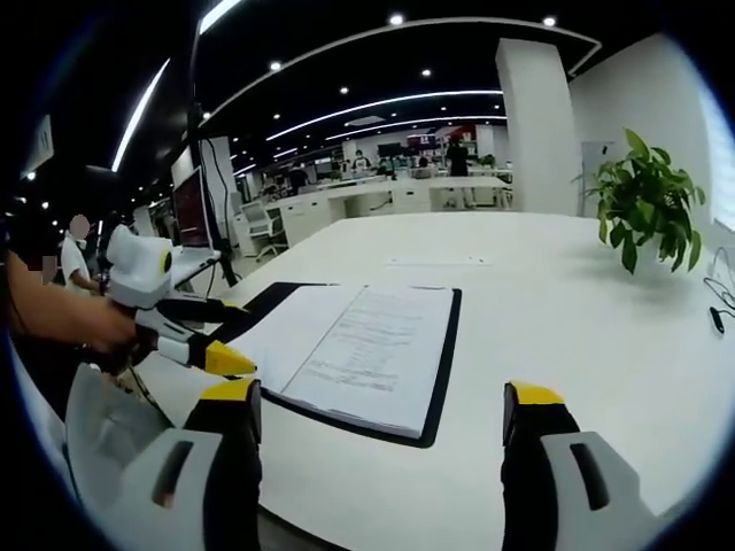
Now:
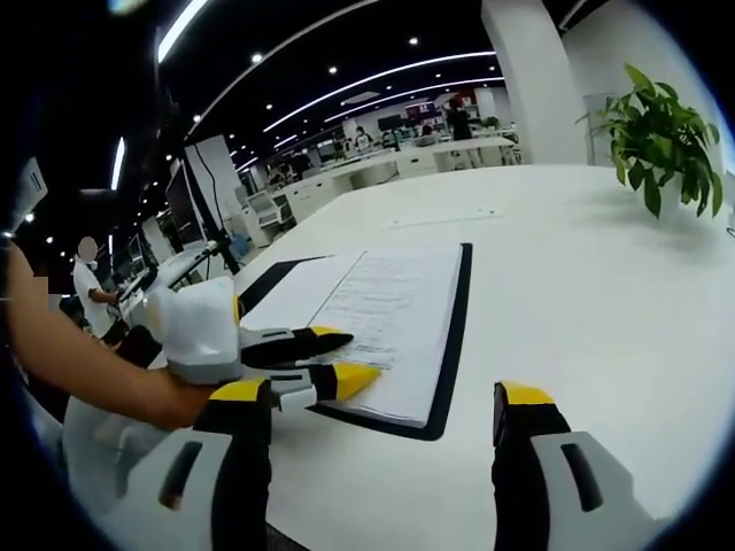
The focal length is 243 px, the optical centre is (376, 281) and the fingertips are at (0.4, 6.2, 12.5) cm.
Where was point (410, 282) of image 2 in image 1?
[408, 320]
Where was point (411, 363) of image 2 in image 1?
[409, 387]
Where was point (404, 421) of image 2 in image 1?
[402, 432]
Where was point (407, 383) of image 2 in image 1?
[404, 402]
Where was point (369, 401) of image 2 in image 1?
[372, 415]
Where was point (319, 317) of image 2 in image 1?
[326, 341]
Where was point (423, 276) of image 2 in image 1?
[419, 315]
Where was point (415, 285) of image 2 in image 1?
[412, 322]
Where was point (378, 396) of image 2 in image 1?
[380, 411]
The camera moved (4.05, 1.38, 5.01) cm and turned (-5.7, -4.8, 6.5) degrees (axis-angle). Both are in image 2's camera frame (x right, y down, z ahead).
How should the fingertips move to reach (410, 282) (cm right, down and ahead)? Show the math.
In image 1: (408, 320)
Lens distortion: small
With the camera's turn undone = (408, 320) rotated by (5.7, 4.8, -6.5) degrees = (431, 291)
Parallax in x = 431 - 410 = 21 px
Pixels from centre = 431 - 376 = 55 px
Depth = (focal length * move right - pixels from centre * move ahead) / parallax = (243 * 4.05 - 55 * 5.01) / 21 = (984.15 - 275.55) / 21 = 708.6 / 21 = 33.7 cm
Right of the camera = (x - centre x) * depth / focal length = (410 - 376) * 33.7 / 243 = 4.7 cm
Down from the camera = (y - centre y) * depth / focal length = (282 - 281) * 33.7 / 243 = 0.1 cm
Offset = (right, down, depth) - fingertips = (4.7, 0.1, 33.7) - (0.4, 6.2, 12.5) = (4.3, -6.1, 21.2) cm
Between the fingers? no
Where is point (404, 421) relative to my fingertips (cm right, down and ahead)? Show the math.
In image 1: (402, 432)
Lens distortion: too large to triangulate
Estimated depth: about 17.3 cm
Right of the camera: about 2.3 cm
Down from the camera: about 11.4 cm
Offset = (right, down, depth) - fingertips = (2.3, 11.4, 17.3) - (0.4, 6.2, 12.5) = (1.9, 5.2, 4.8) cm
Between the fingers? no
